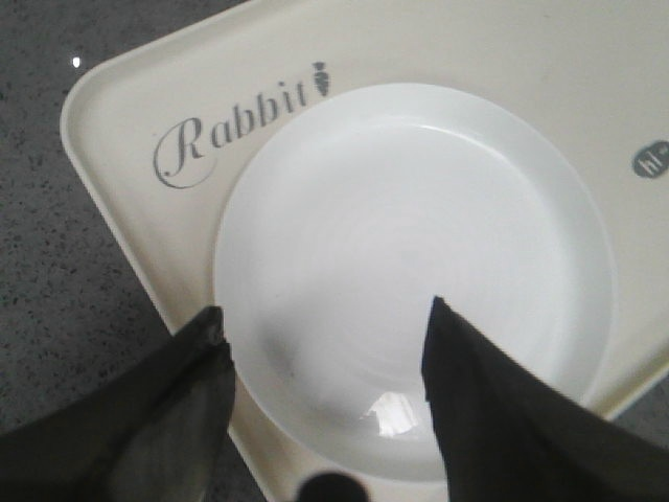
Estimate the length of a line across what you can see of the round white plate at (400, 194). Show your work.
True span ≈ 18.2 cm
Edge pixels: (241, 375), (576, 175)
Span in the image = sqrt((576 - 241)^2 + (375 - 175)^2) = 390 px
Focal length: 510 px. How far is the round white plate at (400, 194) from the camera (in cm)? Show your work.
Distance = focal length * true span / span in the image = 510 * 18.2 / 390 = 23.8 cm
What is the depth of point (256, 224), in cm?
22.9
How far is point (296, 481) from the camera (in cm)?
21.4
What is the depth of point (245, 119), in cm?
25.1
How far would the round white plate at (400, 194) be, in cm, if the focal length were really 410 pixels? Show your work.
Distance = focal length * true span / span in the image = 410 * 18.2 / 390 = 19.1 cm
